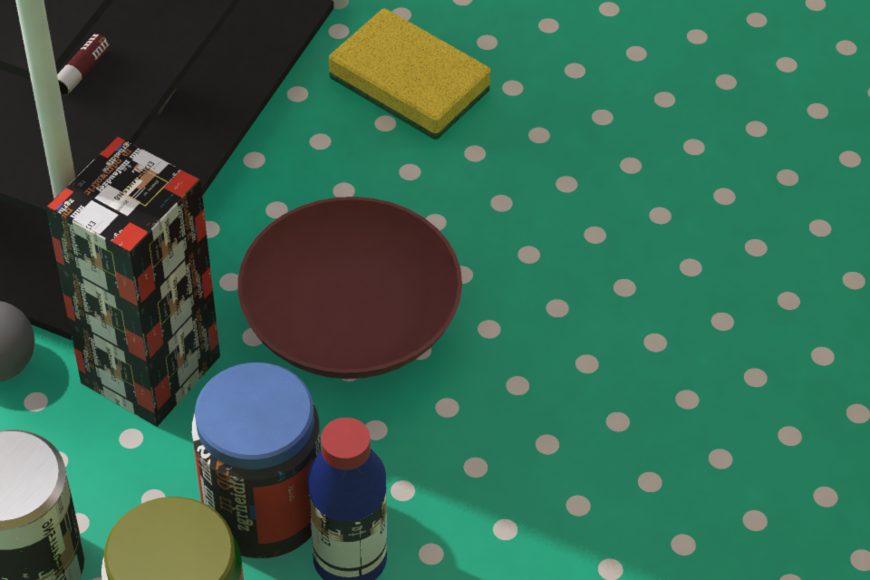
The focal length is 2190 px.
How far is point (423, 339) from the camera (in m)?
1.538
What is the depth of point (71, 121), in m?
1.490
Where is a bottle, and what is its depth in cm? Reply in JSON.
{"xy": [348, 504], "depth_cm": 135.5}
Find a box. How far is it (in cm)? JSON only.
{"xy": [136, 279], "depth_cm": 138.3}
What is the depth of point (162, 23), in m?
1.549
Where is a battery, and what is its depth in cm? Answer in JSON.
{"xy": [82, 62], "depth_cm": 150.6}
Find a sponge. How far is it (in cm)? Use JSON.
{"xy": [410, 73], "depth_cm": 168.5}
